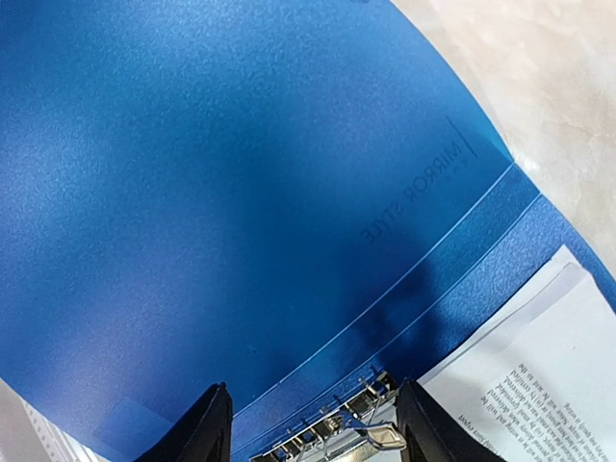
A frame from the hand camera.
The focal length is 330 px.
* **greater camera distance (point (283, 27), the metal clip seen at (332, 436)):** The metal clip seen at (332, 436).
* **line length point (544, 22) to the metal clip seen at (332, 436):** 23.6 cm.
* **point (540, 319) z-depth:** 10.9 cm.
